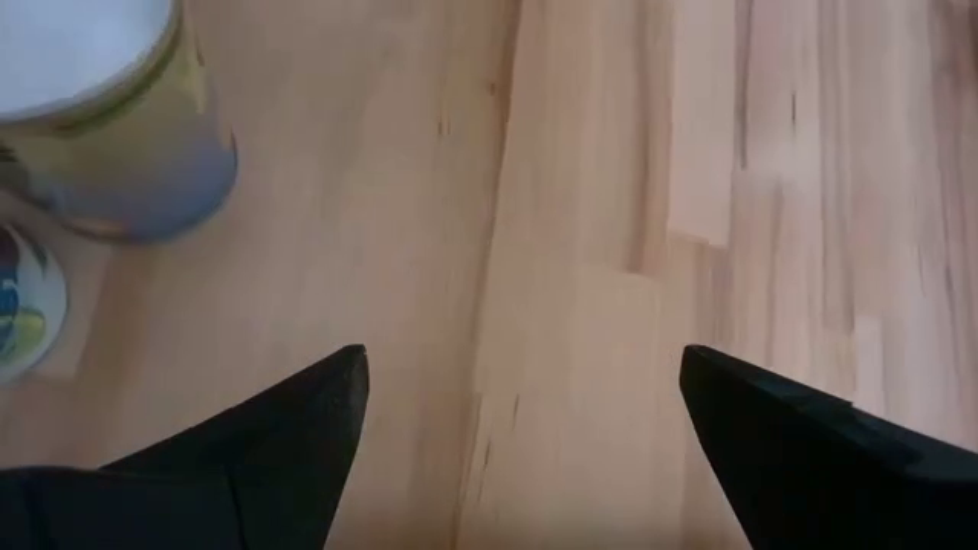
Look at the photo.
What is the lateral distance, with direction, from the gripper tips to the silvery-topped can at (119,155)?
Options: left: 10.0 cm | right: 10.0 cm
Answer:
left: 10.0 cm
Project the fingertip-to-silvery-topped can at (119,155) vector onto the approach axis: how long is it?
Options: 2.6 cm | 4.6 cm
Answer:
2.6 cm
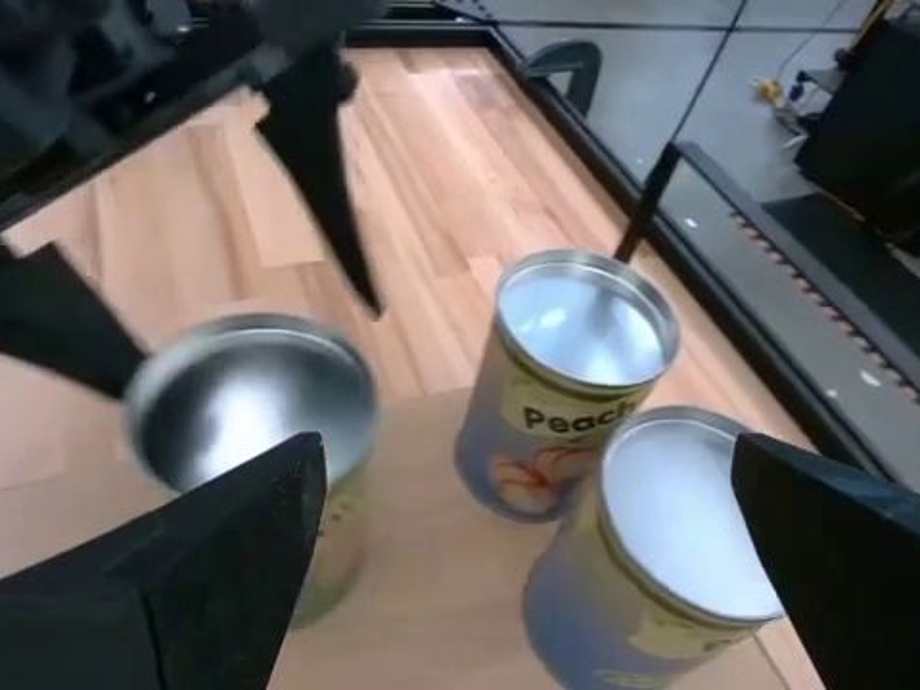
What is the lateral distance, with direction, from the gripper tips to the can at (581,347)?
Options: left: 2.3 cm | right: 2.3 cm
Answer:
right: 2.3 cm
Project the fingertip-to-can at (581,347) vector onto the approach axis: how long is it?
Options: 10.2 cm | 14.5 cm
Answer:
10.2 cm
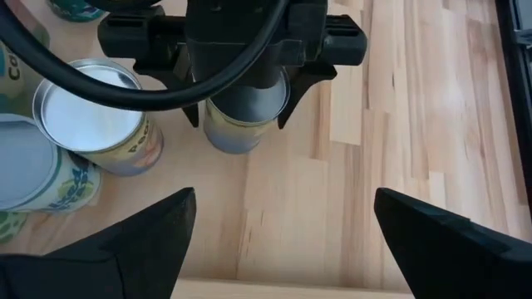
What is the lateral distance, with direction, from the gripper tips to the silvery-topped can at (51,182)?
Options: right: 15.3 cm | left: 15.3 cm
Answer:
left: 15.3 cm
Project the fingertip-to-silvery-topped can at (51,182) vector onto the approach axis: how long is it?
Options: 2.4 cm | 3.9 cm | 6.3 cm
Answer:
6.3 cm
